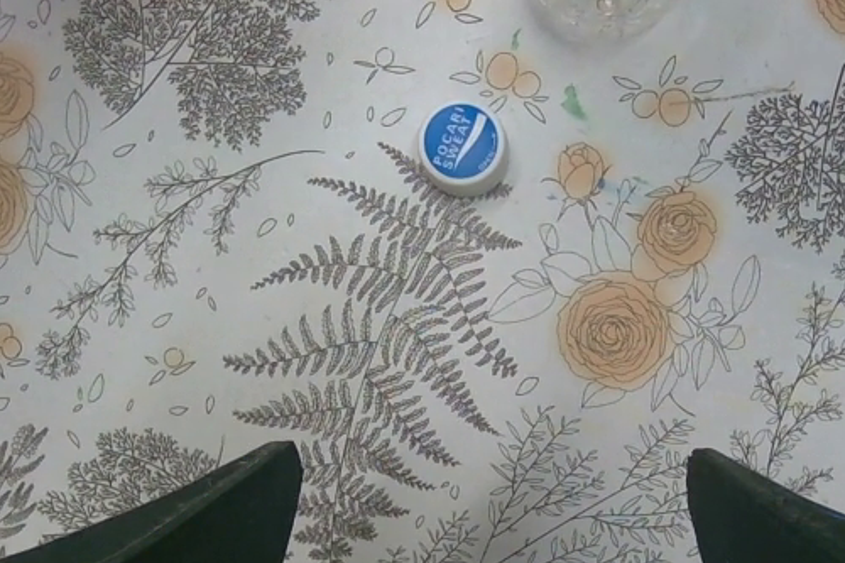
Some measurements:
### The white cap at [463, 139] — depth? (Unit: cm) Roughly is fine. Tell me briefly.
The depth of the white cap at [463, 139] is 22 cm.

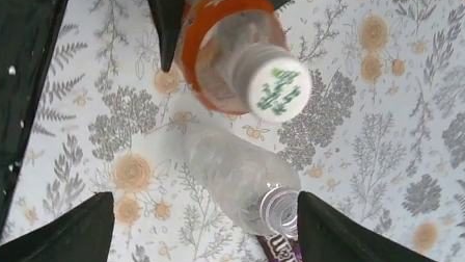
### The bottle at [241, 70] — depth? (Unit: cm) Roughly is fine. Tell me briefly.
The depth of the bottle at [241, 70] is 18 cm.

